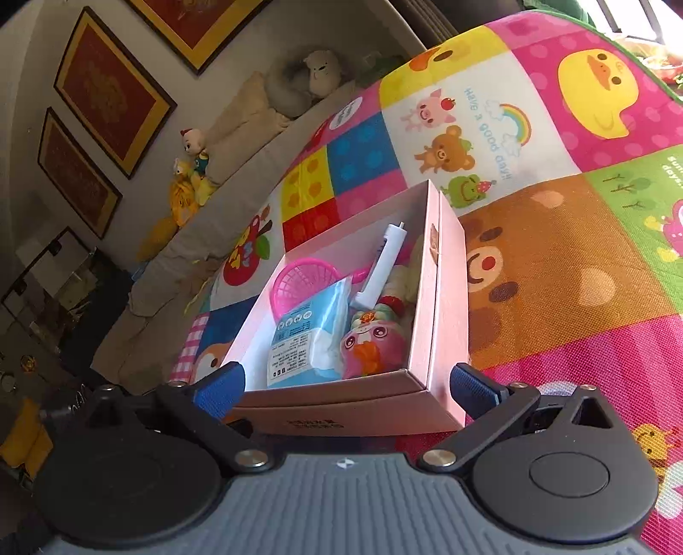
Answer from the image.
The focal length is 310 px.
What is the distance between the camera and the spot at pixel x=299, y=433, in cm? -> Roughly 23.4 cm from the viewpoint.
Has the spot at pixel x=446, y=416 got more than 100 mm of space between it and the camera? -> yes
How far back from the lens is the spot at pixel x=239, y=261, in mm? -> Close to 526 mm.
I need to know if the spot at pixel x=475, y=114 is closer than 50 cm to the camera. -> yes
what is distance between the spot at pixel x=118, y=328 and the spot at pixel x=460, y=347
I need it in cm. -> Around 254.7 cm, point to point.
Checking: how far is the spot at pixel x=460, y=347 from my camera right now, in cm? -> 18.8 cm.
